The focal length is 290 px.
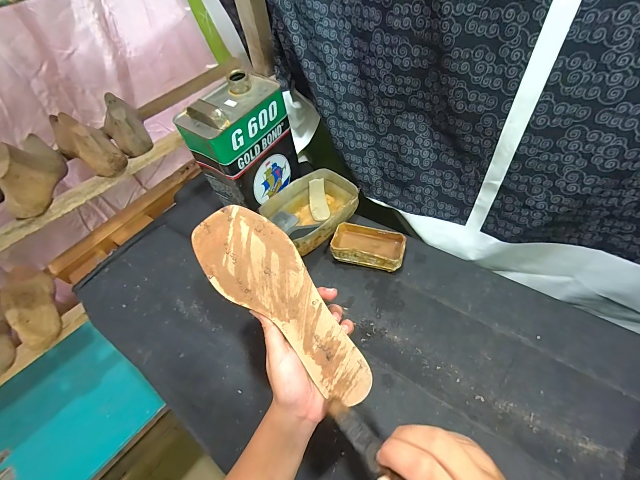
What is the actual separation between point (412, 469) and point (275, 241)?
0.21m

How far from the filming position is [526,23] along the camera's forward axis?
1.240ft

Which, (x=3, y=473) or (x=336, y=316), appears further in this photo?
(x=3, y=473)

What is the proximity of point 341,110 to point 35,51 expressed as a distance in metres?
0.81

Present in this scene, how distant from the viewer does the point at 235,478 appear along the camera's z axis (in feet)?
0.94

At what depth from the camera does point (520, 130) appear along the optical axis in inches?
17.95

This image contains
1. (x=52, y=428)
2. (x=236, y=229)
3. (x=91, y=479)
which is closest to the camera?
(x=236, y=229)

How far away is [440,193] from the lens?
620 millimetres

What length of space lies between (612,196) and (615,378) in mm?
274

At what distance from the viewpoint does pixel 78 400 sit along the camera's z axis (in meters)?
0.70

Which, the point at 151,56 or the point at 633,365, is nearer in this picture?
the point at 633,365

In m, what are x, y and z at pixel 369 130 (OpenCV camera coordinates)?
(0.108, -0.239, 0.638)

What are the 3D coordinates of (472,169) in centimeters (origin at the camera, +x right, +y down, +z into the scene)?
(28.6, -13.3, 55.3)

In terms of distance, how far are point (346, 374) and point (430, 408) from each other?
0.19m

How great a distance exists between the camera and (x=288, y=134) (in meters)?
0.56

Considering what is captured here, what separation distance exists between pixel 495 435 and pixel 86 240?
80.0 cm

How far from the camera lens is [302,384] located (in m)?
0.27

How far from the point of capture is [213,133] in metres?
0.44

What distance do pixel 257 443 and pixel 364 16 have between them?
64.2 centimetres

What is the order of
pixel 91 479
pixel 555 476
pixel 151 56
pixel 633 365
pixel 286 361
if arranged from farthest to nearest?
pixel 151 56, pixel 91 479, pixel 633 365, pixel 555 476, pixel 286 361

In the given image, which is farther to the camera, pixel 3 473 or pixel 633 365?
pixel 3 473

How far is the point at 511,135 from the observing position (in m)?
0.47

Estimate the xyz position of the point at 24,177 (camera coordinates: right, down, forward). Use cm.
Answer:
(-44.0, -9.3, 43.9)
